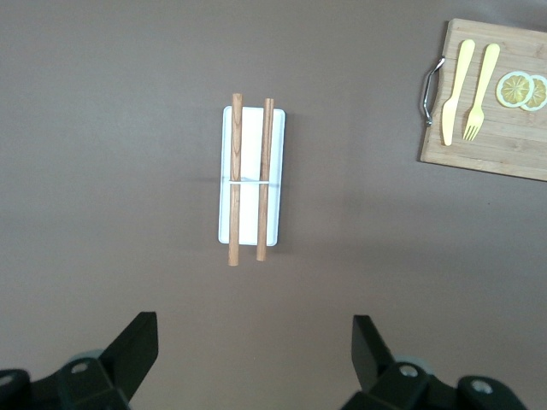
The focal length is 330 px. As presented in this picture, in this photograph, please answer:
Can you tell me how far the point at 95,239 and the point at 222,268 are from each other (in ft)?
0.78

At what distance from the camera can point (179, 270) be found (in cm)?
61.5

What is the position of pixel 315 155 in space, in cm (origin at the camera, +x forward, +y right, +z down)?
(59.0, 7.0, -9.4)

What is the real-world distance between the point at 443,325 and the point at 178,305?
0.51 metres

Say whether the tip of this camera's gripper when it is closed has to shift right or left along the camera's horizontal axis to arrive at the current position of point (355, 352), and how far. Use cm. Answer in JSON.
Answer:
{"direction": "right", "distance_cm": 4.5}

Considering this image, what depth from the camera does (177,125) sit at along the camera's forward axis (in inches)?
22.74

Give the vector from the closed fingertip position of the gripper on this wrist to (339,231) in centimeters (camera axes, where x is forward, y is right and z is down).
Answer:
(44.6, 12.7, -2.0)

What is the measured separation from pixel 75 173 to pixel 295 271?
1.420 feet

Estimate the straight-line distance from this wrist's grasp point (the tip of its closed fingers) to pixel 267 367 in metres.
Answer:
0.54

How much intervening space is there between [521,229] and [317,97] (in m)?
0.45

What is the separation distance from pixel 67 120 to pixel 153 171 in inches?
6.68

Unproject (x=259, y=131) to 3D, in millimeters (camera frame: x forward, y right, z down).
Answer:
(546, -28, -126)

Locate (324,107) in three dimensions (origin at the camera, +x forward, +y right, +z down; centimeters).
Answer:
(57.8, 8.4, -17.7)

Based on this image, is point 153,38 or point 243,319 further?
point 243,319

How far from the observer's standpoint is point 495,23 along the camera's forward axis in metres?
0.56

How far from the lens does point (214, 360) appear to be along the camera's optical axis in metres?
0.64

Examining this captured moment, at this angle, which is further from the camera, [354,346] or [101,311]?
[101,311]

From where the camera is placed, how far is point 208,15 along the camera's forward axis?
55.3 cm

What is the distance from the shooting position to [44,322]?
0.62 metres

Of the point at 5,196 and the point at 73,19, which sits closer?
the point at 73,19

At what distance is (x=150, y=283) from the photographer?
0.62m

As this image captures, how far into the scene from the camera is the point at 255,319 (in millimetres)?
631

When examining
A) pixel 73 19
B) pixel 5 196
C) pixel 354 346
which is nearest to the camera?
pixel 354 346

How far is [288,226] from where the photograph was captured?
60.7 centimetres

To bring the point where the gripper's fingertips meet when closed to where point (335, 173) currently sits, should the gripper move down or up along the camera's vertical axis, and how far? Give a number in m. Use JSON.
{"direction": "up", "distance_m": 0.125}

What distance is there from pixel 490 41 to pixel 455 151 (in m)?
0.19

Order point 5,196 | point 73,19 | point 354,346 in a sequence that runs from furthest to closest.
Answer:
point 5,196
point 73,19
point 354,346
